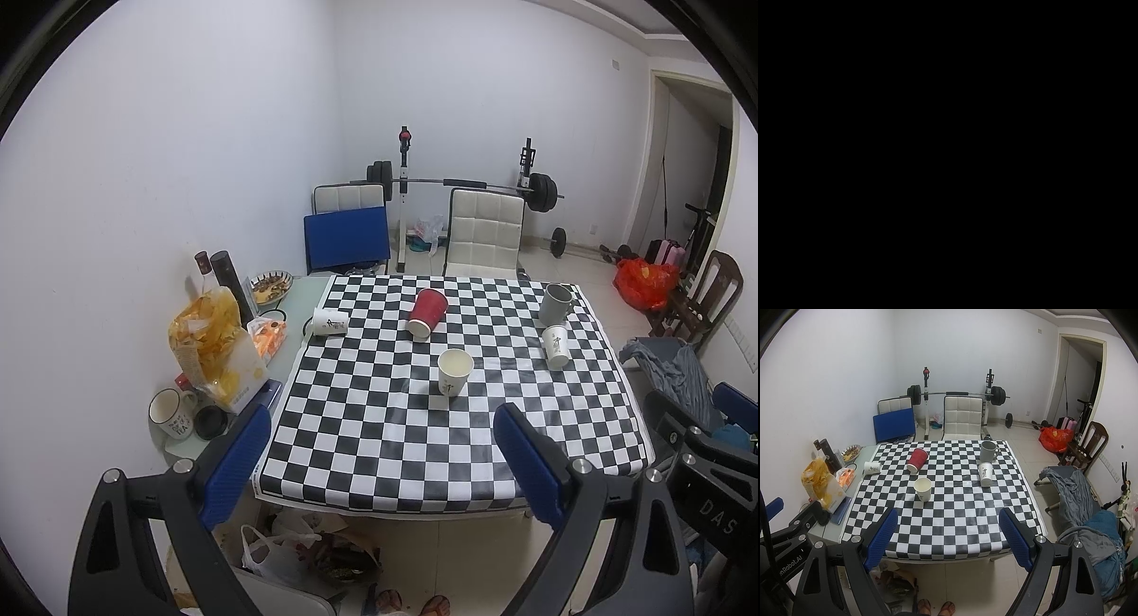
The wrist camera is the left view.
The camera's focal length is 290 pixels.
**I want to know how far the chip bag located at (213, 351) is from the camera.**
approx. 0.487 metres

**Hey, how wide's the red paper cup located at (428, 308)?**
approx. 0.075 metres

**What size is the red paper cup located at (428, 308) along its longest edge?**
approx. 0.142 metres

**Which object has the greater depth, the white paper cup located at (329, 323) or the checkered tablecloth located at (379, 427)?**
the white paper cup

